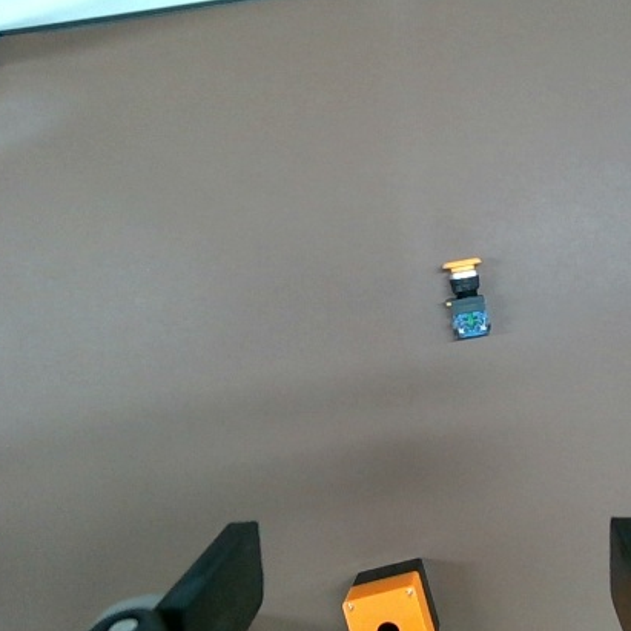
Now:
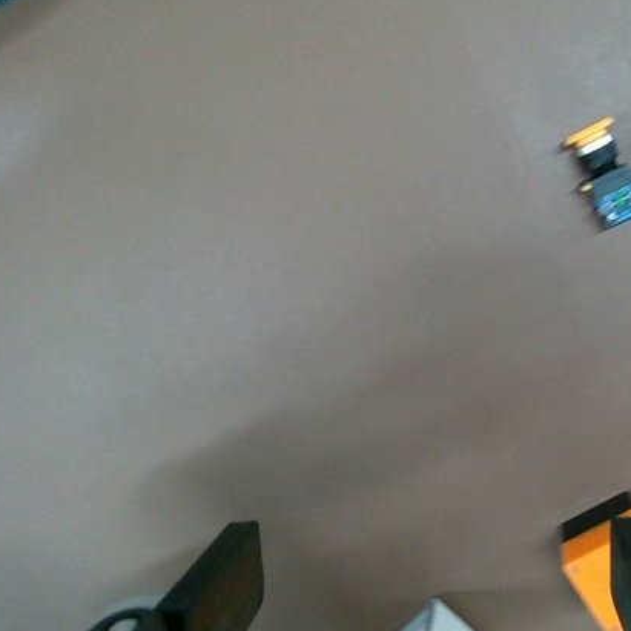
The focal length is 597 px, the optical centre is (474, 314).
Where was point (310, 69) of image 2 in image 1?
[273, 153]
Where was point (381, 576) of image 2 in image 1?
hidden
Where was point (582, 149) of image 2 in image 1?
[453, 275]
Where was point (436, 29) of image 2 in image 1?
[375, 156]
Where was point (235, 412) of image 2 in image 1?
[115, 398]
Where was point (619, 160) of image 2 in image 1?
[479, 291]
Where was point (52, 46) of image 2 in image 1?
[80, 71]
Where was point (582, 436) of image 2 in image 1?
[395, 501]
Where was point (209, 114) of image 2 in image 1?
[183, 159]
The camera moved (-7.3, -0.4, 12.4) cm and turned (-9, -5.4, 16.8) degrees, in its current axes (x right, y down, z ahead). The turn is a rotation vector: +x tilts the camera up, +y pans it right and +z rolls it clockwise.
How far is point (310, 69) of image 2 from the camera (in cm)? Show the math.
Same point in image 1: (273, 153)
Lens distortion: small
Corrected for the turn = (273, 153) rotated by (9, 5.4, -16.8) degrees = (273, 115)
Parallax in y = 115 - 69 = 46 px
Pixels from centre = 115 - 314 = -199 px
Depth = (focal length * move down - pixels from centre * move ahead) / parallax = (597 * (-0.4) - (-199) * 12.4) / 46 = (-238.8 - (-2467.6)) / 46 = 2228.8 / 46 = 48.5 cm
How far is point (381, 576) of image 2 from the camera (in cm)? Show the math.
Same point in image 1: hidden, so can't triangulate
Depth by eye ≈ 56.7 cm
